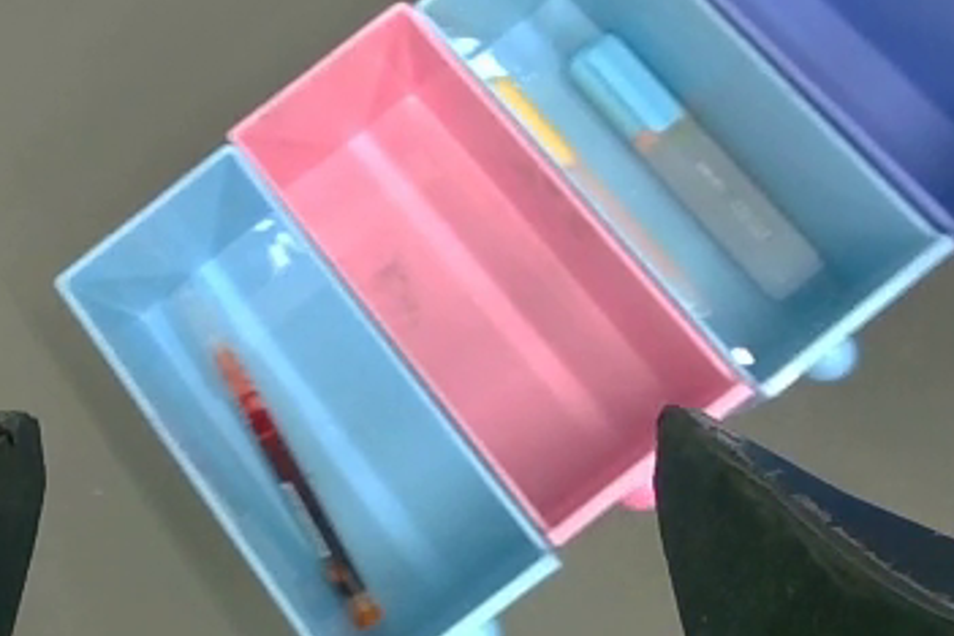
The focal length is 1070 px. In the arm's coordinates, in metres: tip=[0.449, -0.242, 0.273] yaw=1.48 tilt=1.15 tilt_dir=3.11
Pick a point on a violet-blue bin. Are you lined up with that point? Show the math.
Violet-blue bin: pixel (922, 53)
Spot straight below the gripper: (443, 539)
Error right in the picture ≈ 0.178 m
Error up in the picture ≈ 0.169 m
Picture right, in the arm's axes = (cos(yaw), sin(yaw)) = (cos(1.48), sin(1.48)) = (0.091, 0.996)
Picture up, in the arm's axes = (-sin(yaw), cos(yaw)) = (-0.996, 0.091)
Move = error right × picture right + error up × picture up = 0.178 × (0.091, 0.996) + 0.169 × (-0.996, 0.091) = (-0.152, 0.193) m
New position = tip + move = (0.449, -0.242) + (-0.152, 0.193) = (0.297, -0.049) m
Length of the move = √((-0.152)² + 0.193²) = 0.246 m
Lined up (within 0.02 m)? 0.246 ≥ 0.02, so no
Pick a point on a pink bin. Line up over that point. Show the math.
Pink bin: pixel (534, 327)
Spot straight below the gripper: (443, 539)
Error right in the picture ≈ 0.035 m
Error up in the picture ≈ 0.077 m
Picture right, in the arm's axes = (cos(yaw), sin(yaw)) = (cos(1.48), sin(1.48)) = (0.091, 0.996)
Picture up, in the arm's axes = (-sin(yaw), cos(yaw)) = (-0.996, 0.091)
Move = error right × picture right + error up × picture up = 0.035 × (0.091, 0.996) + 0.077 × (-0.996, 0.091) = (-0.074, 0.042) m
New position = tip + move = (0.449, -0.242) + (-0.074, 0.042) = (0.375, -0.200) m
Length of the move = √((-0.074)² + 0.042²) = 0.085 m
Lined up to begin with (within 0.02 m)? 0.085 ≥ 0.02, so no
